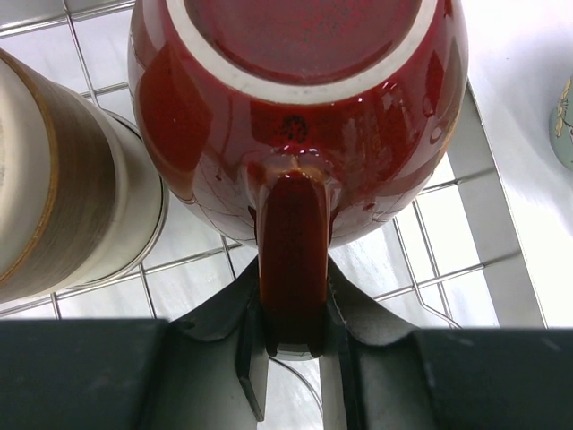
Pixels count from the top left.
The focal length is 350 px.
The camera is separated from the surface at (395, 165) by 8.8 cm.
The camera is separated from the cream cup near (63, 170) by 7.9 cm.
The camera is separated from the red mug near (295, 107) by 7.3 cm.
The camera is separated from the surface at (68, 116) by 8.5 cm.
The camera is separated from the dish rack near (484, 170) by 20.9 cm.
The camera is separated from the surface at (466, 114) by 21.0 cm.
Along the camera's viewing axis, the surface at (335, 298) is 9.3 cm out.
